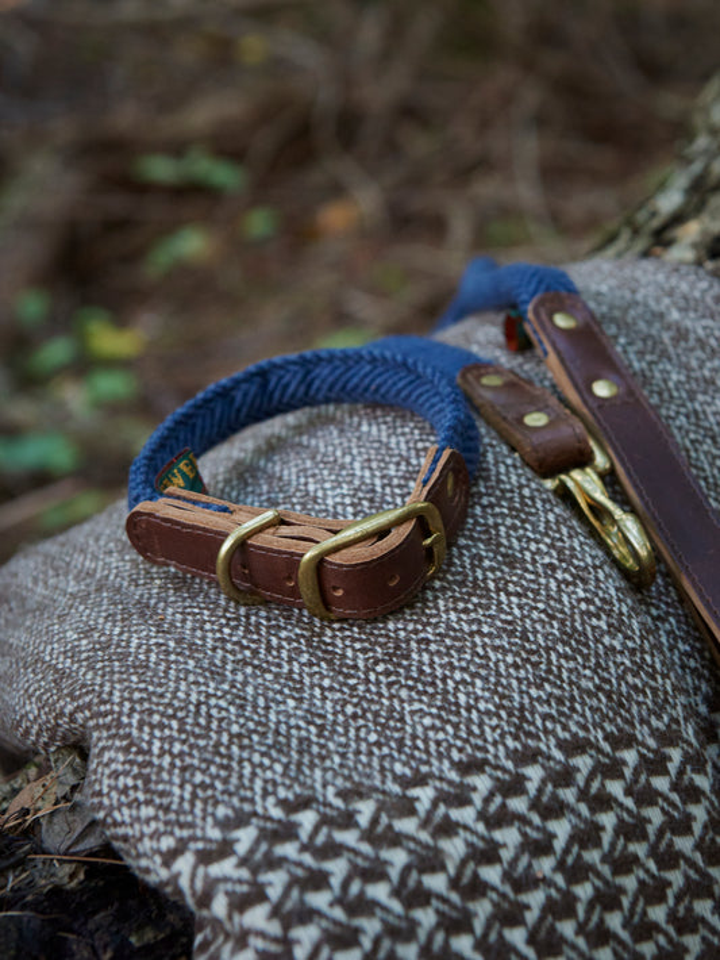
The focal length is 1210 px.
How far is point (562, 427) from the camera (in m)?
0.44
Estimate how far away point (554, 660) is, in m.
0.39
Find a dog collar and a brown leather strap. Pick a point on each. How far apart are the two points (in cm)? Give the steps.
Dog collar: at (292, 537), depth ≈ 39.3 cm
Brown leather strap: at (295, 534), depth ≈ 39.2 cm
Gap across the image ≈ 0.1 cm
Depth gap = 39.3 - 39.2 = 0.1 cm
Distance = √(gap across the image² + depth gap²) = √(0.1² + 0.1²) = 0.1 cm
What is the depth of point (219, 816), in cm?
34.6
